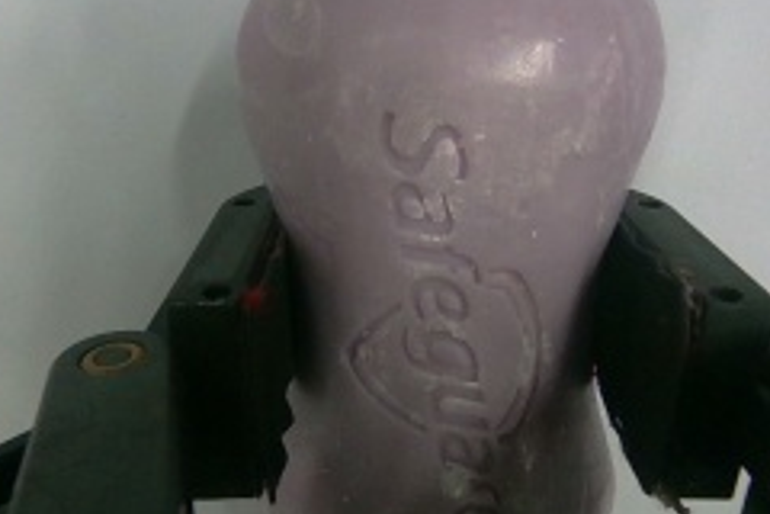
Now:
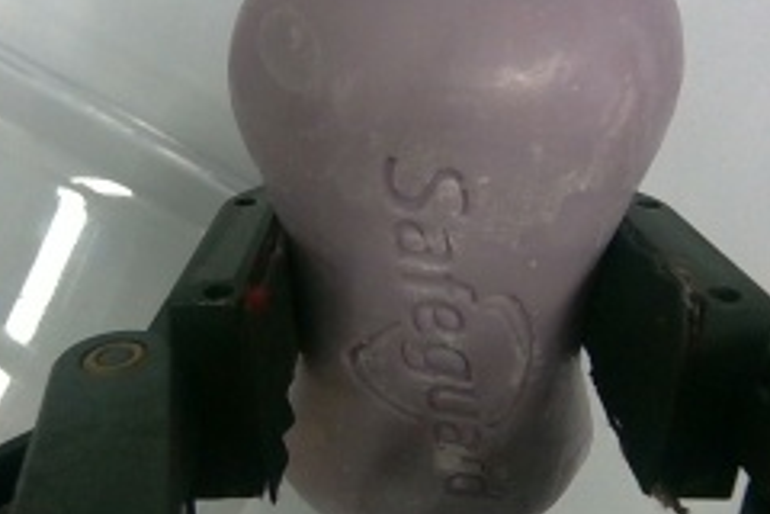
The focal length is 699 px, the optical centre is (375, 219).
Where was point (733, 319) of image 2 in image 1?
on the gripper
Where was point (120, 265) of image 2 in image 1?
out of view
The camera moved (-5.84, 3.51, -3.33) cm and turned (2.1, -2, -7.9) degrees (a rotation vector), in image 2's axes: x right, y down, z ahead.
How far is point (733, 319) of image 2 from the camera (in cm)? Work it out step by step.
In image 1: it moves with the camera, so can't triangulate
Depth by eye ≈ 6.8 cm
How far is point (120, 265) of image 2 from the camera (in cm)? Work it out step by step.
In image 1: out of view, so can't triangulate
Depth by eye ≈ 15.9 cm
